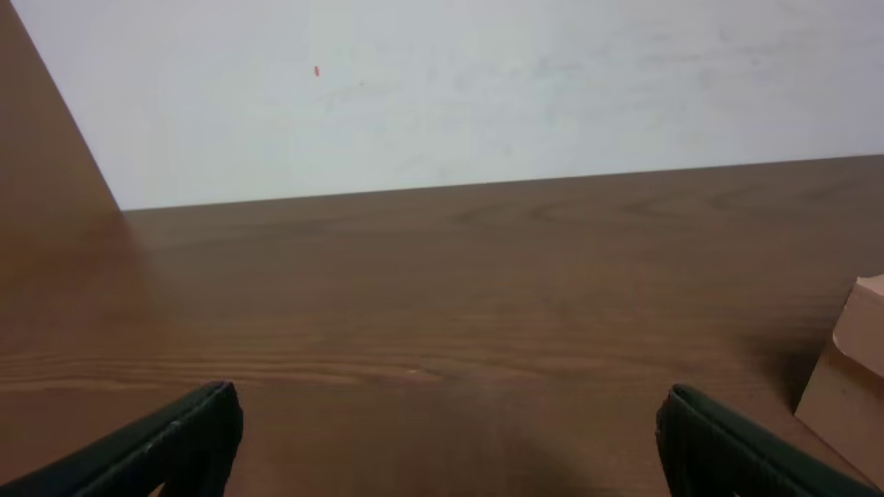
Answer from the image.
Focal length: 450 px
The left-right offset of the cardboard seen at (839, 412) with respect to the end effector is 212 mm to the right.
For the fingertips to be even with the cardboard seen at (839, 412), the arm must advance 106 mm.
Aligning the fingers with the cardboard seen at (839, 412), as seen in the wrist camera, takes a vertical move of 112 mm down.
